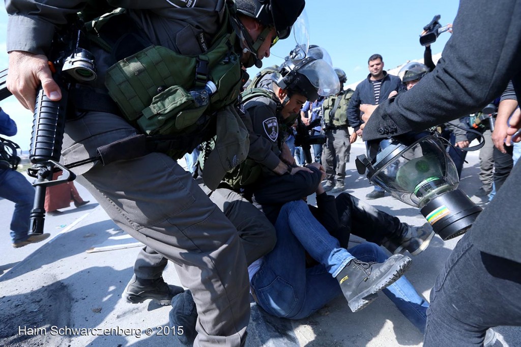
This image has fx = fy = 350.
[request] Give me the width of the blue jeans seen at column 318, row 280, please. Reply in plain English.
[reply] Probably around 1.1 feet.
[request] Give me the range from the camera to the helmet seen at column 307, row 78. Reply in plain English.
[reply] Looks like 6.2 feet.
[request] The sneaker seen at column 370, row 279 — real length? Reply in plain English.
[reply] Maybe 0.8 feet.
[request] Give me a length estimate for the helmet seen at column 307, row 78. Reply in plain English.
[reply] around 1.2 feet
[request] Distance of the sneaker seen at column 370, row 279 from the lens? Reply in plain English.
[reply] 3.9 feet or so.
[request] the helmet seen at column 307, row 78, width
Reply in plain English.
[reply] I'd estimate 0.7 feet.
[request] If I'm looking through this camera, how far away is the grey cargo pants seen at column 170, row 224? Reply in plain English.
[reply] Estimated at 3.2 feet.
